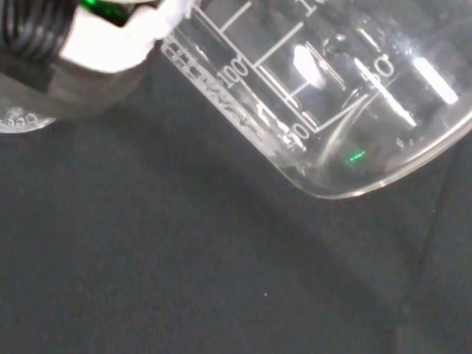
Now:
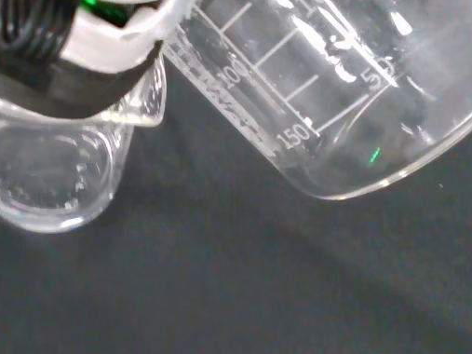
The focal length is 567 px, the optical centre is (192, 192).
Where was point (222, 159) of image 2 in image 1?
[180, 87]
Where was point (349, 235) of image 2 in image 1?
[282, 182]
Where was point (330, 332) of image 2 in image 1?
[249, 269]
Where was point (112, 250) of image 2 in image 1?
[57, 161]
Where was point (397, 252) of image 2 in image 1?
[320, 205]
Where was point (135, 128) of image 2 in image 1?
hidden
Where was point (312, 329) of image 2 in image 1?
[234, 265]
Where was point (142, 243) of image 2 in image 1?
[89, 159]
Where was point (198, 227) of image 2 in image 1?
[146, 152]
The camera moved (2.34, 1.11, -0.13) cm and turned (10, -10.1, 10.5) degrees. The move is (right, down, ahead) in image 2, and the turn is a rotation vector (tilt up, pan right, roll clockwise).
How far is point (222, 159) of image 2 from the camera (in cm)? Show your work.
In image 1: (180, 87)
Lens distortion: small
Without the rotation = (180, 87) rotated by (-10, 10.1, -10.5) degrees = (270, 181)
Disparity in x = 270 - 222 = 48 px
Pixels from centre = 270 - 192 = 78 px
Depth = (focal length * move right - pixels from centre * move ahead) / disparity = (567 * 2.34 - 78 * (-0.13)) / 48 = (1326.78 - (-10.14)) / 48 = 1336.92 / 48 = 27.9 cm
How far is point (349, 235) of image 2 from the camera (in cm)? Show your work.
In image 1: (282, 182)
Lens distortion: small
Without the rotation = (282, 182) rotated by (-10, 10.1, -10.5) degrees = (395, 256)
Disparity in x = 395 - 349 = 46 px
Pixels from centre = 395 - 192 = 203 px
Depth = (focal length * move right - pixels from centre * move ahead) / disparity = (567 * 2.34 - 203 * (-0.13)) / 46 = (1326.78 - (-26.39)) / 46 = 1353.17 / 46 = 29.4 cm
